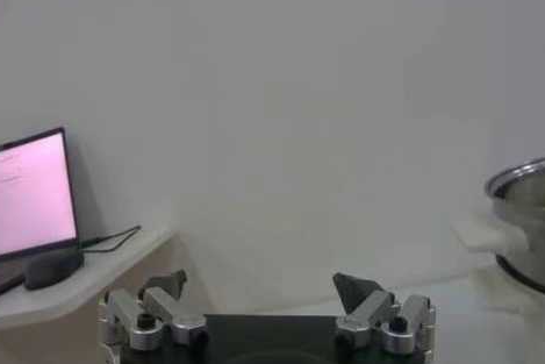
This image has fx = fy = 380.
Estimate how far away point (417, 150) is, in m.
0.653
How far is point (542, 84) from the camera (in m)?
0.598
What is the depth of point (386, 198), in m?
0.676
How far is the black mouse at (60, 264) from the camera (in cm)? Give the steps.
True size ≈ 9.1 cm
Opposite edges: (24, 277), (84, 257)
Apparent size = √((84 - 24)² + (277 - 257)²) = 63 px
Distance from the camera = focal length × true size / apparent size = 380 × 9.1 / 63 = 54.9 cm
